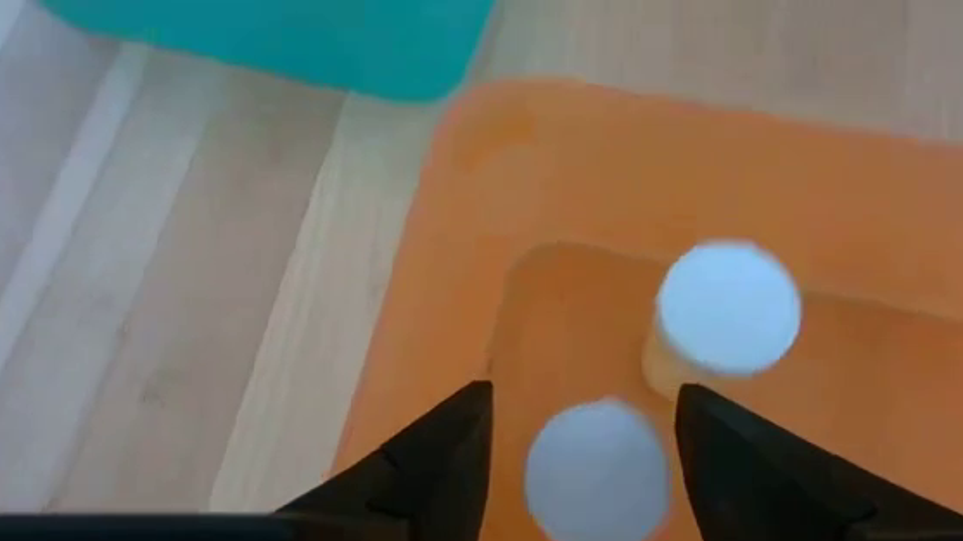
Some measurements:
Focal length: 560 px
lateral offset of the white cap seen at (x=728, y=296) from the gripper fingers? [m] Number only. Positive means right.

0.026

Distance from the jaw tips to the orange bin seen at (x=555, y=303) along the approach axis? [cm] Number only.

7.0

